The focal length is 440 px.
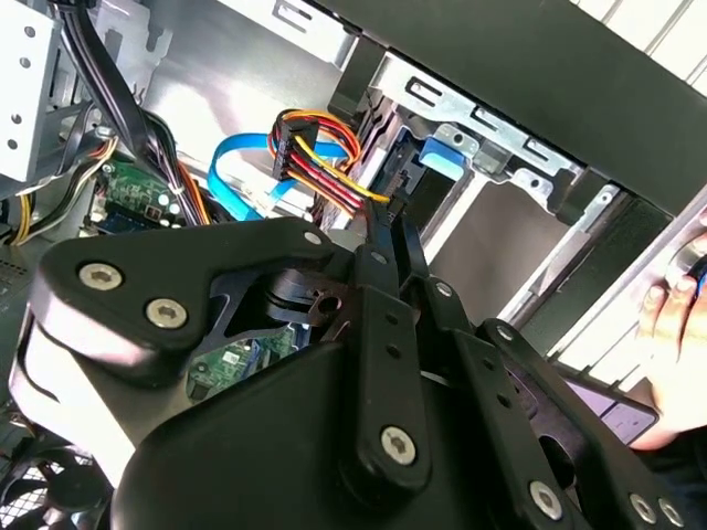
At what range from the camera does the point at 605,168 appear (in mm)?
150

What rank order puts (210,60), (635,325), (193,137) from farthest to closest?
(635,325), (193,137), (210,60)

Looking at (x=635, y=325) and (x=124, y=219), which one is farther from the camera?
(x=635, y=325)

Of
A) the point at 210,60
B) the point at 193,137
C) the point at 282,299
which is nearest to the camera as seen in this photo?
the point at 282,299

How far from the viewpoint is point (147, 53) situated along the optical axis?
234 millimetres

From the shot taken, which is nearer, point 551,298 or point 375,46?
point 375,46

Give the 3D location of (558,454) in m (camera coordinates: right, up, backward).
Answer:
(0.049, -0.046, -0.102)

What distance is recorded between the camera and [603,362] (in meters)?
0.420

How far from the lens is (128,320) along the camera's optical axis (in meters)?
0.068

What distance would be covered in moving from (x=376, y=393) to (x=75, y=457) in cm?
37.4

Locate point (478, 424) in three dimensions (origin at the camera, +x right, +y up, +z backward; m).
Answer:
(0.024, -0.030, -0.081)

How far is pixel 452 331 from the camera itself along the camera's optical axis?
0.108 m

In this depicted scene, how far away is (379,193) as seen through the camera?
18.0 cm

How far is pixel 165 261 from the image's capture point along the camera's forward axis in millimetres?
83

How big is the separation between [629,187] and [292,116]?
0.126 m

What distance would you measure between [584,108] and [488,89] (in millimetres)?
33

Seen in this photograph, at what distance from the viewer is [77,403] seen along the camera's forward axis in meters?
0.071

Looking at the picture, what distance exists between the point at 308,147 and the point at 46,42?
0.298 ft

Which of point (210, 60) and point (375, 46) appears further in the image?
point (210, 60)

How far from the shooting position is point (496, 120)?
14.7 cm

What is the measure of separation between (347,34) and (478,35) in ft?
0.130

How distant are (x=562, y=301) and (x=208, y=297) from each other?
0.478 ft

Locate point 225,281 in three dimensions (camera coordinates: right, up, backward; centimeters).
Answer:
(-2.6, -0.4, -9.1)
